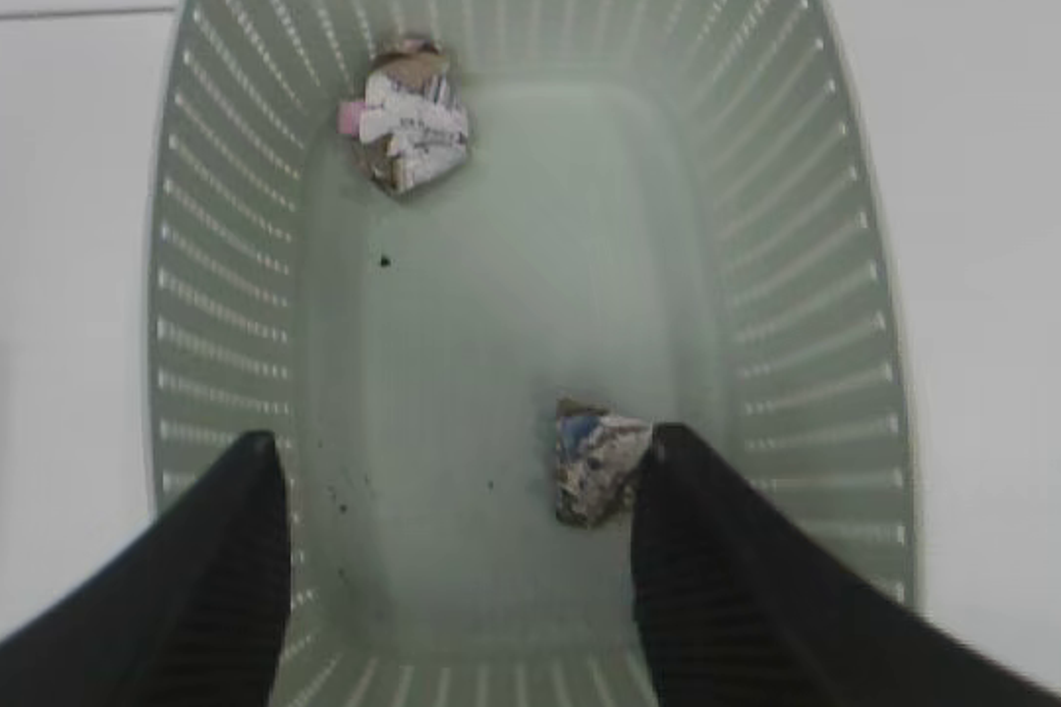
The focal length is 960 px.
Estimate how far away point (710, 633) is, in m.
0.091
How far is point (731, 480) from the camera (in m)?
0.100
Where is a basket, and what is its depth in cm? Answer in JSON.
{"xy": [651, 246], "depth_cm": 29.9}
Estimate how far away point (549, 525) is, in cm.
27.7
